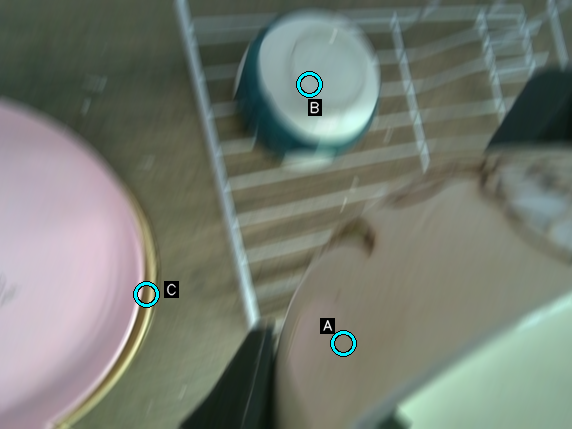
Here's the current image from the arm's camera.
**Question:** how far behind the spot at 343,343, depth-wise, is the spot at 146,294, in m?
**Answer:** About 0.17 m

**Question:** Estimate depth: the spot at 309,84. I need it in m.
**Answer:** About 0.24 m

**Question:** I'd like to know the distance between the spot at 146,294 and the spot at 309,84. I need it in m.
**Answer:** About 0.18 m

